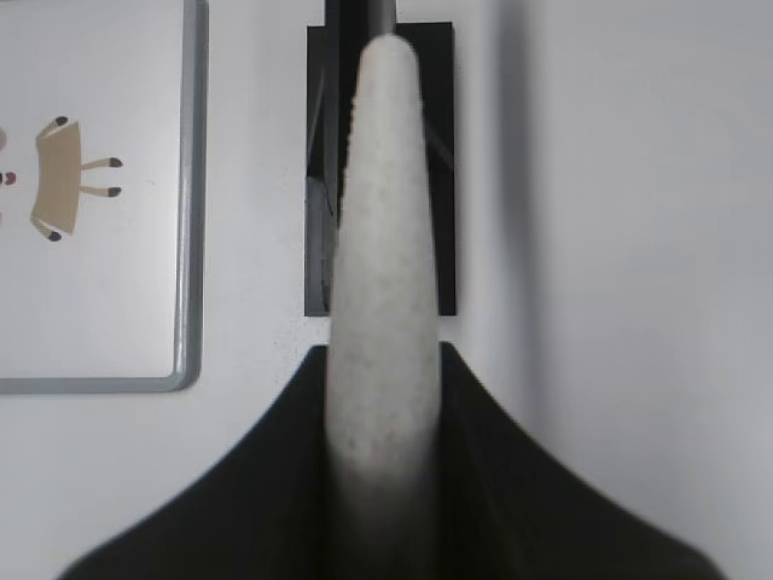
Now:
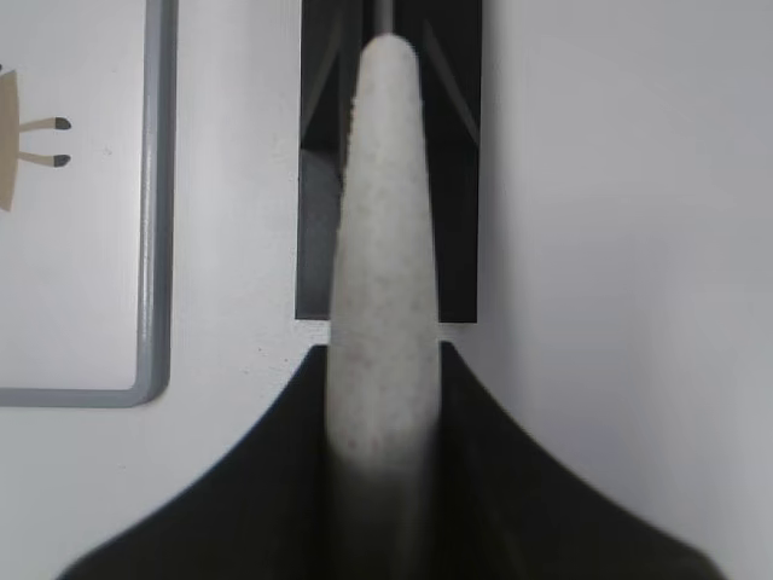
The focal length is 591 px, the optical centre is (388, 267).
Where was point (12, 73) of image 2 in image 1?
[76, 123]
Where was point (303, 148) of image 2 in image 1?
[309, 175]
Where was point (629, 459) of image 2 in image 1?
[593, 432]
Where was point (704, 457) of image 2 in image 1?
[659, 428]
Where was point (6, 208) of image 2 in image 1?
[69, 232]
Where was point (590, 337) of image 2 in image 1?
[554, 326]
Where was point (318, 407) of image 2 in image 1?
on the gripper
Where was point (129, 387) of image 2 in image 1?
[167, 375]
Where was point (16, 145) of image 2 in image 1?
[78, 181]
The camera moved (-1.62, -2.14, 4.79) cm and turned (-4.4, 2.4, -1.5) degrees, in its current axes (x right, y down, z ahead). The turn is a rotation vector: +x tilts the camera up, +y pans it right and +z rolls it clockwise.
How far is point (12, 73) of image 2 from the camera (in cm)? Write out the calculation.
In image 1: (76, 123)
Lens distortion: small
Corrected for the turn = (76, 123) rotated by (4.4, -2.4, 1.5) degrees = (41, 61)
Shift in x = 41 - 12 = 29 px
Pixels from centre = 41 - 388 = -347 px
Depth = (focal length * move right - pixels from centre * move ahead) / shift = (591 * (-1.62) - (-347) * 4.79) / 29 = (-957.42 - (-1662.13)) / 29 = 704.71 / 29 = 24.3 cm
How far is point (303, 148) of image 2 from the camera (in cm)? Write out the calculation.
In image 1: (309, 175)
Lens distortion: small
Corrected for the turn = (309, 175) rotated by (4.4, -2.4, 1.5) degrees = (285, 125)
Shift in y = 125 - 148 = -23 px
Pixels from centre = 125 - 267 = -142 px
Depth = (focal length * move down - pixels from centre * move ahead) / shift = (591 * (-2.14) - (-142) * 4.79) / (-23) = (-1264.74 - (-680.18)) / (-23) = -584.56 / (-23) = 25.4 cm
